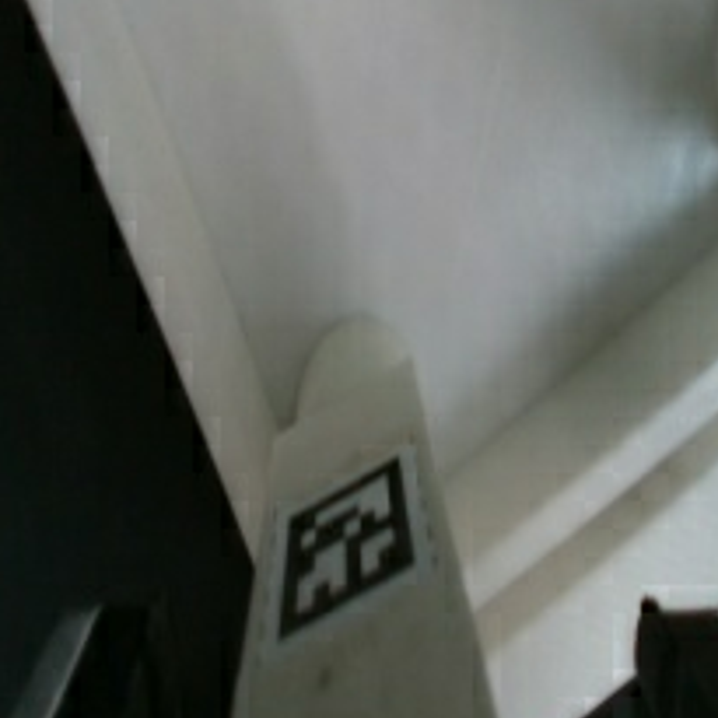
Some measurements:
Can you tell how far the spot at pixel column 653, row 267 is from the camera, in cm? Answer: 14.0 centimeters.
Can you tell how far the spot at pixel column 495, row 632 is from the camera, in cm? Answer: 13.1 centimeters.
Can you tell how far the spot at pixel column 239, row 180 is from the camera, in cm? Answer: 13.3 centimeters.
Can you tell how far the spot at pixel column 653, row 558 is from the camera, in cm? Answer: 12.7 centimeters.
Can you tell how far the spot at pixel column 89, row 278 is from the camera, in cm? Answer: 13.8 centimeters.
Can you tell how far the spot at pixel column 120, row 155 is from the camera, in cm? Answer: 11.6 centimeters.
